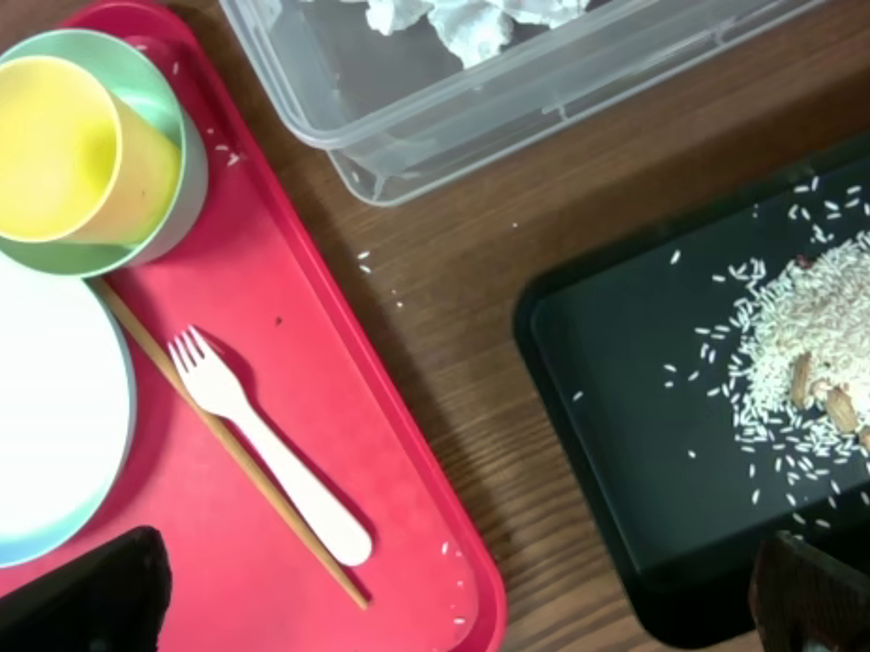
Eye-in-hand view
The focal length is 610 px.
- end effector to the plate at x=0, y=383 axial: 23 centimeters
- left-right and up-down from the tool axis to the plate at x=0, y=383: left by 26 centimeters; down by 10 centimeters
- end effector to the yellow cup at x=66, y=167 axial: 21 centimeters
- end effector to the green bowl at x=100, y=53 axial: 24 centimeters
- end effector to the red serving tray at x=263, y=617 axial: 16 centimeters
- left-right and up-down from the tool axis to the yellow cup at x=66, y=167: left by 18 centimeters; up by 3 centimeters
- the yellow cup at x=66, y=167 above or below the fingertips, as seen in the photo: above
